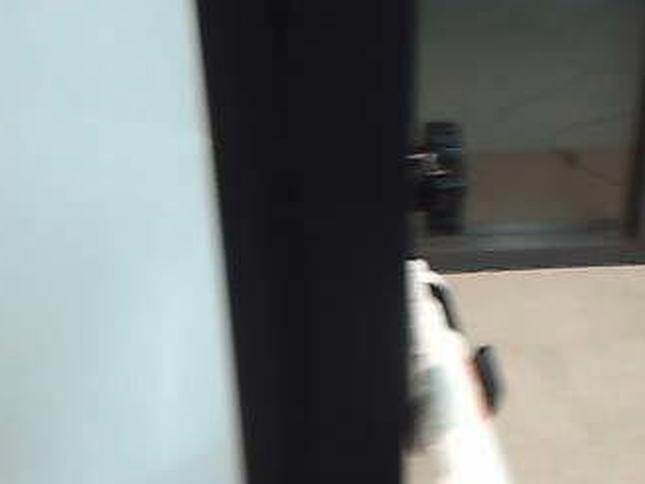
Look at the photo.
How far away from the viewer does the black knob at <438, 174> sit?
167 millimetres

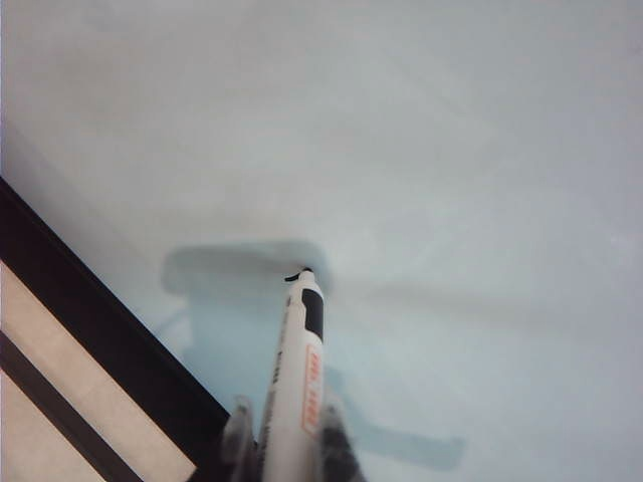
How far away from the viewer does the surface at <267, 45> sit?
160 millimetres

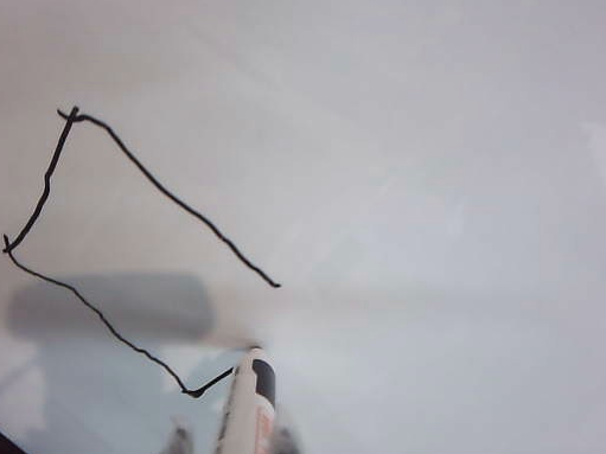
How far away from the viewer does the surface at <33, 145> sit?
197 millimetres

